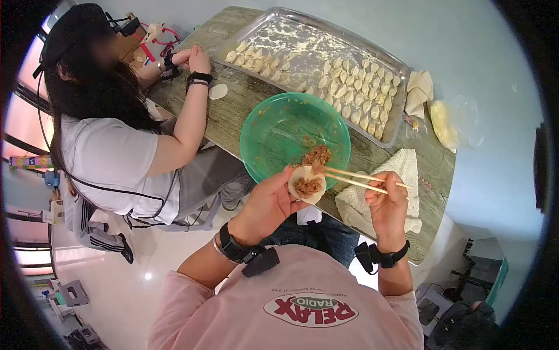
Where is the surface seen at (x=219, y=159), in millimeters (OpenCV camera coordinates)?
(-207, -33, 638)

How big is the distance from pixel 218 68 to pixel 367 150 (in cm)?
52.0

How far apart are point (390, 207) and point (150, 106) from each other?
72.3 cm

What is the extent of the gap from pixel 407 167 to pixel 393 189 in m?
0.259

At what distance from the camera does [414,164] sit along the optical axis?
0.423 meters

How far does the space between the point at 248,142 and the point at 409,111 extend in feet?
1.651

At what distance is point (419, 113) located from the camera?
0.438 meters

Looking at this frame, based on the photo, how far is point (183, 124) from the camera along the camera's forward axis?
0.405 metres

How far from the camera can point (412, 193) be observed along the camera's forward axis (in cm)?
40.4

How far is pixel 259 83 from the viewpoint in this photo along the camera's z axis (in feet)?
1.579

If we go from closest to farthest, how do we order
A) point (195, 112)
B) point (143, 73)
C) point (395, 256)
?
point (395, 256) < point (195, 112) < point (143, 73)

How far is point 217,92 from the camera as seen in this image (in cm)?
47.8

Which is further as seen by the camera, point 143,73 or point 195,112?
point 143,73

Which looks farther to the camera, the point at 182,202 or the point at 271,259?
the point at 182,202

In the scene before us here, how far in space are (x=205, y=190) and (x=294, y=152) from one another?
14.69 inches

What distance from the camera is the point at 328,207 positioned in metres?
0.412

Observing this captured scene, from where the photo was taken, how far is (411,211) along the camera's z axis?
0.397m

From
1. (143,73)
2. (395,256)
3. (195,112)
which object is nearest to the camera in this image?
(395,256)

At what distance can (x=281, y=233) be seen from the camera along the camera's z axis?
480mm

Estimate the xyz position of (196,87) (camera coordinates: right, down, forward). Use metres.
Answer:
(-0.209, -0.213, 0.408)

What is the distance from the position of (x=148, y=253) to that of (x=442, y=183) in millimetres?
1835

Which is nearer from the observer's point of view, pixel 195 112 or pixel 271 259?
pixel 271 259

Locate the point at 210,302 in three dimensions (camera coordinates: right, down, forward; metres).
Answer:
(-0.096, 0.196, 0.194)
